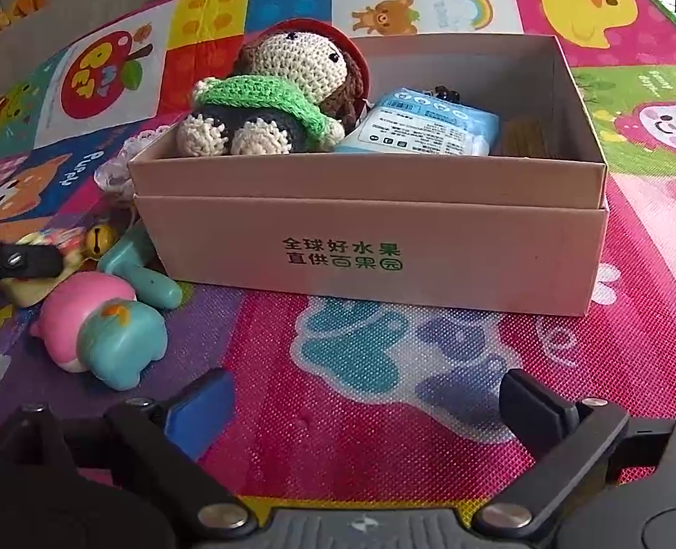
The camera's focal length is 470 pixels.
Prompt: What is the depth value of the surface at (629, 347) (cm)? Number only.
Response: 16.0

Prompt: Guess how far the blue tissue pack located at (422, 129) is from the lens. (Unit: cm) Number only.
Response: 21.4

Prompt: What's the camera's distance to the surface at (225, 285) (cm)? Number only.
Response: 22.9

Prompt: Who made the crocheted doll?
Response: Can't tell from the photo.

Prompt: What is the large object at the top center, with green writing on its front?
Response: A pink cardboard box.

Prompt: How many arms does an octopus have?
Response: Eight.

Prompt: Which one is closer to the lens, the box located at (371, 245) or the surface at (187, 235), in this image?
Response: box located at (371, 245)

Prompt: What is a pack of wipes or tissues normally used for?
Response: Wiping and cleaning things.

